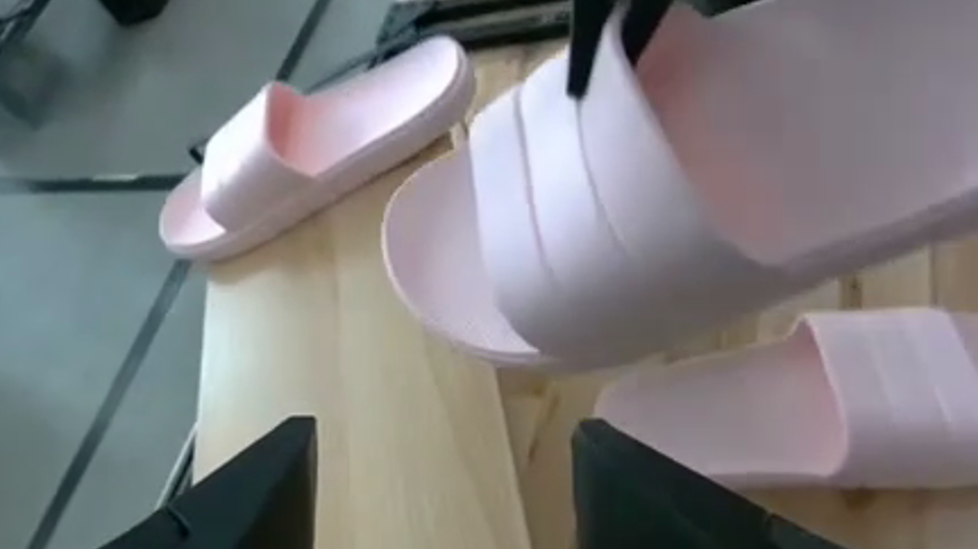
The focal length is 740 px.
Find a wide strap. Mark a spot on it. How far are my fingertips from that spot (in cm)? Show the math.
Where the fingertips would meet: pixel (456, 456), depth ≈ 11.0 cm
Wide strap: pixel (915, 402), depth ≈ 37.1 cm
Forward = object depth - fingertip depth = 37.1 - 11.0 = 26.1 cm
Right of the fingertips ≈ 25.9 cm
Down from the fingertips ≈ 1.9 cm
Distance = sqrt(forward^2 + right^2 + down^2) = sqrt(26.1^2 + 25.9^2 + 1.9^2) = 36.8 cm
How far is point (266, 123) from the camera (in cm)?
49.1
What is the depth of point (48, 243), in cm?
275.7
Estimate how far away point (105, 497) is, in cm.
193.8
